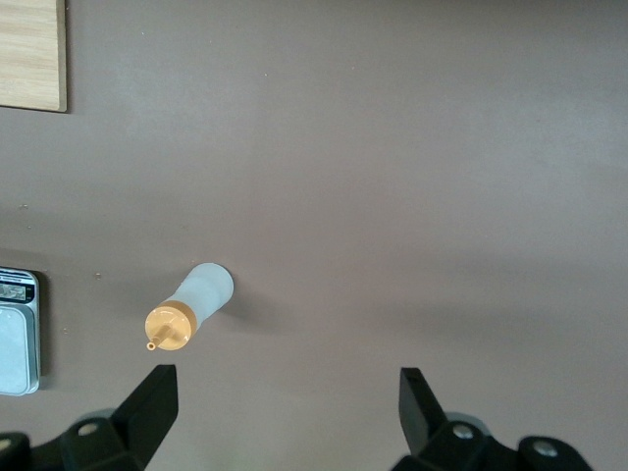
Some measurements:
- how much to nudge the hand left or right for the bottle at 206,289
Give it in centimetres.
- left by 12.9 centimetres
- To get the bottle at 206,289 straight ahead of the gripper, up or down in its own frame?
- down
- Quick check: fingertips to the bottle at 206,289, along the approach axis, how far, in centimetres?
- 32.6 centimetres
